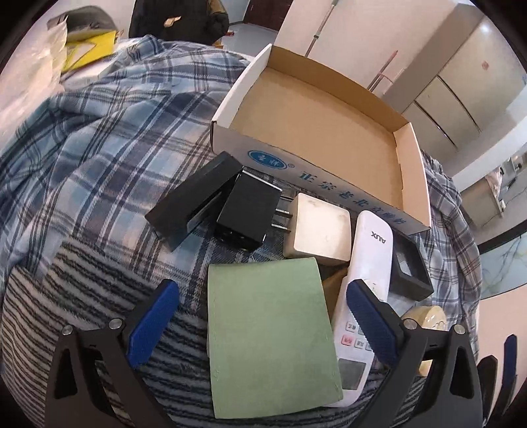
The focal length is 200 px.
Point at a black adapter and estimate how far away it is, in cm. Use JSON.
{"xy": [245, 212], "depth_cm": 11.9}
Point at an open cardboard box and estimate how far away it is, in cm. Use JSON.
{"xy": [408, 171], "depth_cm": 22.0}
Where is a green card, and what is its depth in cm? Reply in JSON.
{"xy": [270, 336], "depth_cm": 9.8}
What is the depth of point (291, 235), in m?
0.139
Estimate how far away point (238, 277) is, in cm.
11.7
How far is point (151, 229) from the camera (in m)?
0.124
